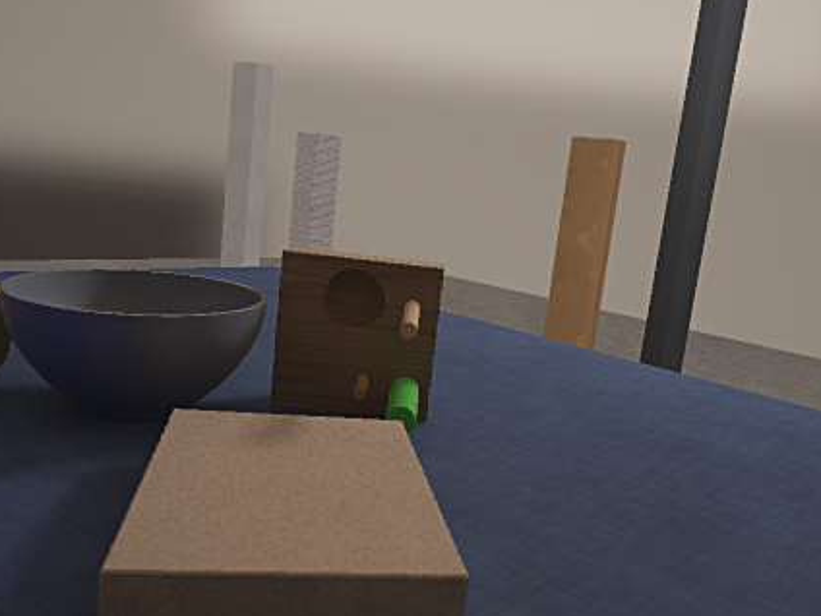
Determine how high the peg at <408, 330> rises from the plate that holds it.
6.4 centimetres

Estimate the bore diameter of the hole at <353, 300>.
3.5 centimetres

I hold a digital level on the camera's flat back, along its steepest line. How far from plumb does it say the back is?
10 deg

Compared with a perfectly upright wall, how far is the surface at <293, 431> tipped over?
90 deg

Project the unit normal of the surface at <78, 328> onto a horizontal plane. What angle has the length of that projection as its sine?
82 deg

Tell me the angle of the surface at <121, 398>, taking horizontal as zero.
47 deg

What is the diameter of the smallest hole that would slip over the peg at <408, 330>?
0.8 centimetres

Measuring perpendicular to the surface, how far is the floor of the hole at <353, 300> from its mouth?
1.3 centimetres

